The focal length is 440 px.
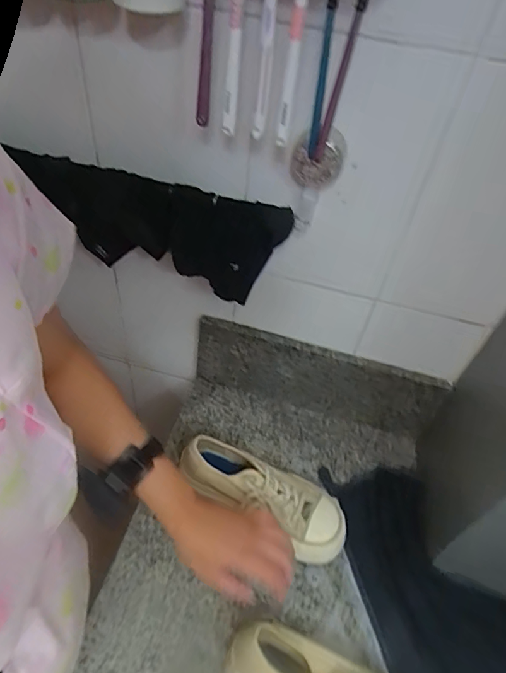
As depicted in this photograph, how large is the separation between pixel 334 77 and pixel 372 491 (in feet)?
1.852

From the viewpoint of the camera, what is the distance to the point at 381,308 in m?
0.627

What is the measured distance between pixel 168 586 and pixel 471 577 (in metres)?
0.404

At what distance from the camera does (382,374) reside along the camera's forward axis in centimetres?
68.3

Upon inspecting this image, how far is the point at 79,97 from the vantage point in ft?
1.637

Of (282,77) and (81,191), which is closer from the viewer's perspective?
(282,77)

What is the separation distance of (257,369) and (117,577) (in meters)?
0.359

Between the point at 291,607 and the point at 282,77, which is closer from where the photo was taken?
the point at 282,77

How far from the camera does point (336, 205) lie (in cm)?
57.6

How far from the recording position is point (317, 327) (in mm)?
671

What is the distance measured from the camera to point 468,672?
544 mm

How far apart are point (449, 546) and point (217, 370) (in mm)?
431

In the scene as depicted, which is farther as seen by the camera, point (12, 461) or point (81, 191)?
point (81, 191)

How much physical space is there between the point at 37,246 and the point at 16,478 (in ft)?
0.530

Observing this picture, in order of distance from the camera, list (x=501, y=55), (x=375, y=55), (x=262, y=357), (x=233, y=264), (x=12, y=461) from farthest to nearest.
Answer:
(x=262, y=357) > (x=233, y=264) > (x=375, y=55) > (x=501, y=55) > (x=12, y=461)

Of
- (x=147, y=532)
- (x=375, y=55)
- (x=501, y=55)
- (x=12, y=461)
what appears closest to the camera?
(x=12, y=461)

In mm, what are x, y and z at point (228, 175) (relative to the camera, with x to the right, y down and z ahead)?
(-29, -197, 529)

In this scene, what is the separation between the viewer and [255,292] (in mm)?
672

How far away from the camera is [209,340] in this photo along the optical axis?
0.710 meters

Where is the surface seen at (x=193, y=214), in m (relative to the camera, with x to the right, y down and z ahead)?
(-0.070, -0.143, 0.510)

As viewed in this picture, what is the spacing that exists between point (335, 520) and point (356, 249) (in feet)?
1.264

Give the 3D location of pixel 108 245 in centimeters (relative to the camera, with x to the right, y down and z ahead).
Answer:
(-19.3, -12.2, 58.0)

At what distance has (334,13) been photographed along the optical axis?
339 millimetres
